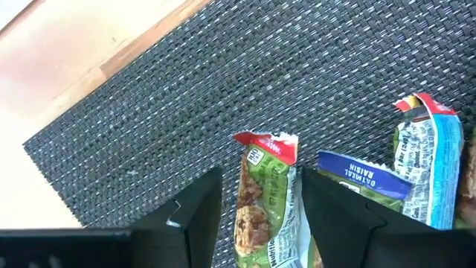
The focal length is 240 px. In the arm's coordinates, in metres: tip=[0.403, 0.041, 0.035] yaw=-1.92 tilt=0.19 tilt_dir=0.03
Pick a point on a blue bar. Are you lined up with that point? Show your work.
Blue bar: at (360, 179)
Where the gripper would land: (262, 178)
Error right in the picture ≈ 0.045 m
Error up in the picture ≈ -0.002 m
Picture right, in the arm's axes = (cos(yaw), sin(yaw)) = (cos(-1.92), sin(-1.92)) = (-0.342, -0.940)
Picture up, in the arm's axes = (-sin(yaw), cos(yaw)) = (0.940, -0.342)
Move = error right × picture right + error up × picture up = 0.045 × (-0.342, -0.940) + (-0.002) × (0.940, -0.342) = (-0.017, -0.042) m
Target = tip + move = (0.403, 0.041) + (-0.017, -0.042) = (0.386, -0.001) m
Length of the move = √((-0.017)² + (-0.042)²) = 0.045 m
Lined up (within 0.02 m)? 0.045 ≥ 0.02, so no
